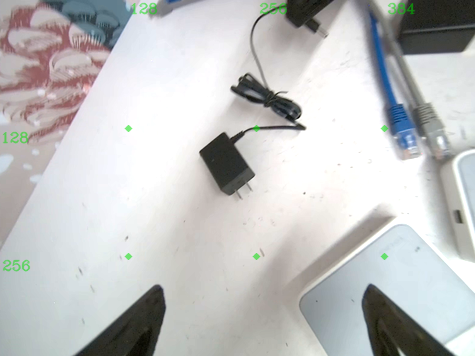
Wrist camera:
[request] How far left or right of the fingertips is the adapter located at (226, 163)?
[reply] Around 3.2 cm to the left.
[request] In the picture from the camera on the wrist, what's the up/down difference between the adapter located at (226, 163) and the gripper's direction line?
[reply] Shift 0.9 cm up to line up.
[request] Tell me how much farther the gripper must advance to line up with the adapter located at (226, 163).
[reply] Around 12.3 cm to go.
